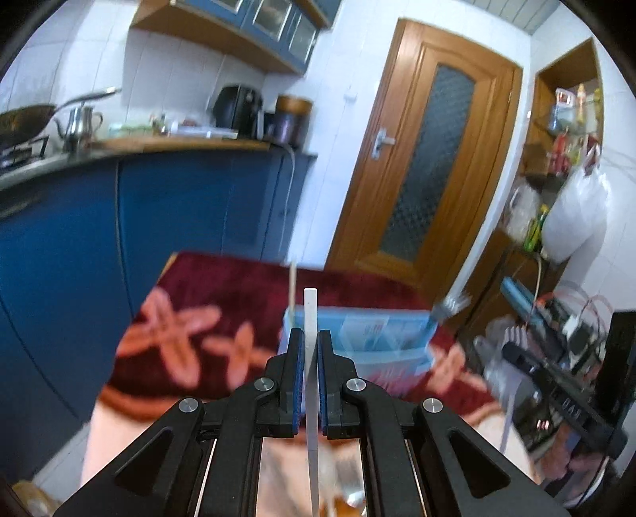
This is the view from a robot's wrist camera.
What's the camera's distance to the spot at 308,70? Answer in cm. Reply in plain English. From where the picture was taken, the spot at 308,70 is about 119.8 cm away.
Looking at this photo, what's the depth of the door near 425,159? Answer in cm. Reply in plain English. The door near 425,159 has a depth from the camera of 118.2 cm.
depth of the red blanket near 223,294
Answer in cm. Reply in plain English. The picture puts the red blanket near 223,294 at a depth of 38.4 cm.
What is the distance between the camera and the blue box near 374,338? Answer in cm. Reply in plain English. The distance from the camera to the blue box near 374,338 is 28.6 cm.
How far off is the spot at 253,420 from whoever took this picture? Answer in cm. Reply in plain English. The estimated depth of the spot at 253,420 from the camera is 6.3 cm.
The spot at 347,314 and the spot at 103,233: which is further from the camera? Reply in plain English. Of the spot at 347,314 and the spot at 103,233, the one farther from the camera is the spot at 103,233.
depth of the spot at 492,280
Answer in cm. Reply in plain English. The picture puts the spot at 492,280 at a depth of 56.7 cm.
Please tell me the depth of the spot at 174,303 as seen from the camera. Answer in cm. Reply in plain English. In camera coordinates, the spot at 174,303 has a depth of 33.0 cm.
